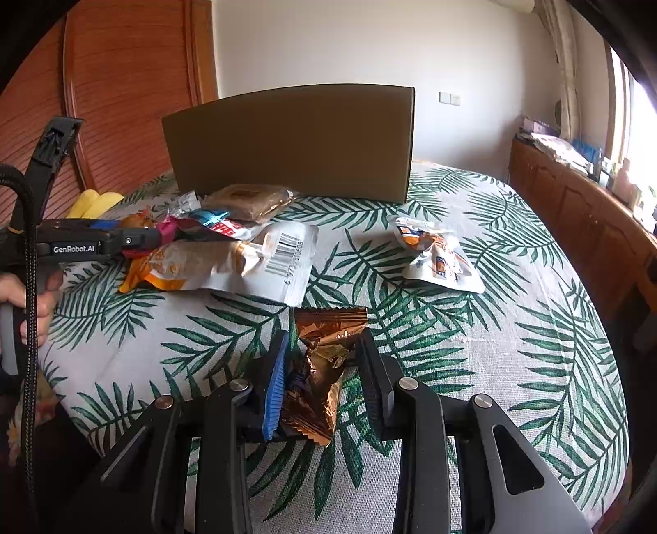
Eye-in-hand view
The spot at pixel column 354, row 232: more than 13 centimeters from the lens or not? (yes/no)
Yes.
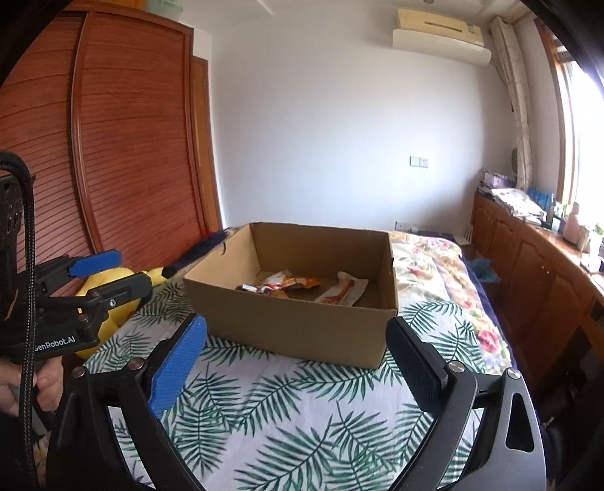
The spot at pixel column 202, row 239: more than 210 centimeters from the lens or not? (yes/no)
No.
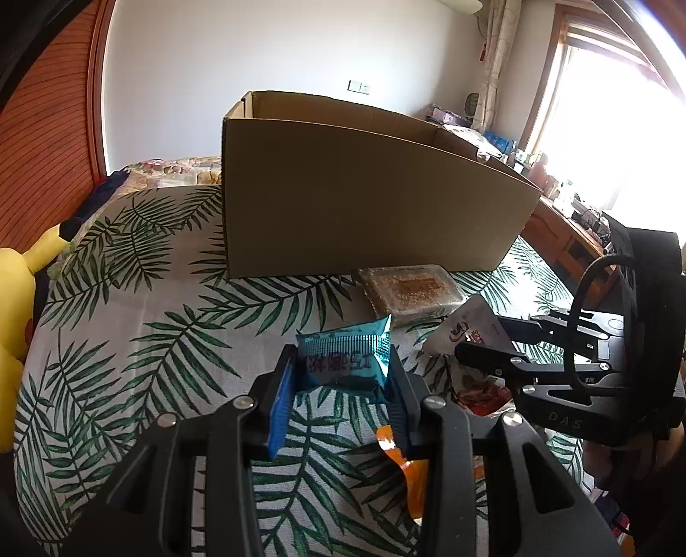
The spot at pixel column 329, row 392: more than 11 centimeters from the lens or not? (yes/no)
Yes.
